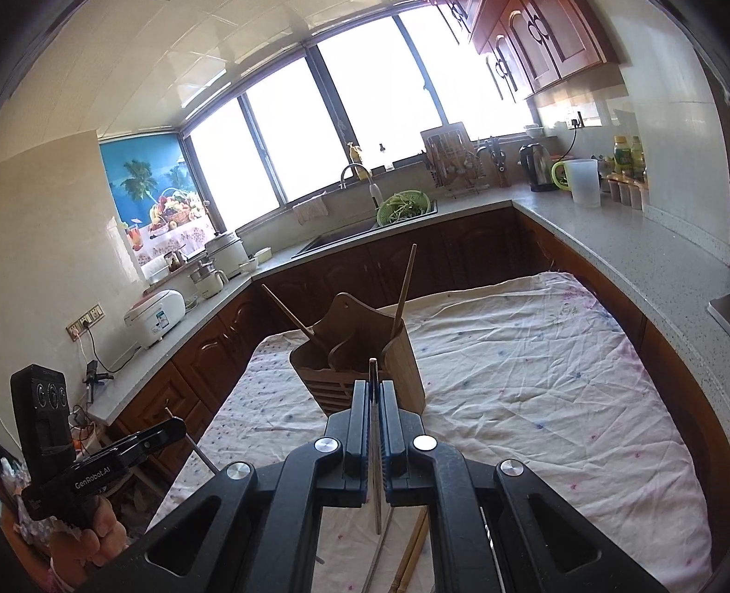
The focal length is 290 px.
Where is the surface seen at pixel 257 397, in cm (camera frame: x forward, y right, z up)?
(53.9, -22.6, -20.8)

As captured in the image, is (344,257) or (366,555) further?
(344,257)

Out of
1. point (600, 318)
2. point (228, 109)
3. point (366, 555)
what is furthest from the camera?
point (228, 109)

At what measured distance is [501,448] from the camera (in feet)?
0.874

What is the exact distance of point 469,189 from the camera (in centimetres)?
144.8

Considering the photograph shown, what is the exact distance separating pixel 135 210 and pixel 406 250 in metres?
1.833

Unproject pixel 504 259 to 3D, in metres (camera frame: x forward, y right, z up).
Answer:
(1.196, 0.640, 0.179)

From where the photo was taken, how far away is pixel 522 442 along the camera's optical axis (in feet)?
0.849

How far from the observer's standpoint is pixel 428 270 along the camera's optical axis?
1.318m

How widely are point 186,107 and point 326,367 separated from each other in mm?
2555

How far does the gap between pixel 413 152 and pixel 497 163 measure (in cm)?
60.0

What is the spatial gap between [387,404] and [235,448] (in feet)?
1.495

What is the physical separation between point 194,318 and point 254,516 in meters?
1.433

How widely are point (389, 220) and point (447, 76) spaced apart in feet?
3.773

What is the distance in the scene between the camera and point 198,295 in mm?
1565

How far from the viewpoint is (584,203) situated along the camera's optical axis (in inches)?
27.77

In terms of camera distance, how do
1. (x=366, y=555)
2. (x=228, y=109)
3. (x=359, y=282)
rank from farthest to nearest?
1. (x=228, y=109)
2. (x=359, y=282)
3. (x=366, y=555)

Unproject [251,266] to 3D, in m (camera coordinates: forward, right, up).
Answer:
(1.646, -0.695, 0.189)

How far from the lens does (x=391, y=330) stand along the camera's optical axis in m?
0.341

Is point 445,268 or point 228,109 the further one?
point 228,109

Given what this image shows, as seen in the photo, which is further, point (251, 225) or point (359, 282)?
point (251, 225)

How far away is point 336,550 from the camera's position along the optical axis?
8.47 inches

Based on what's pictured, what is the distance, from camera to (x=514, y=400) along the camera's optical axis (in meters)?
0.317
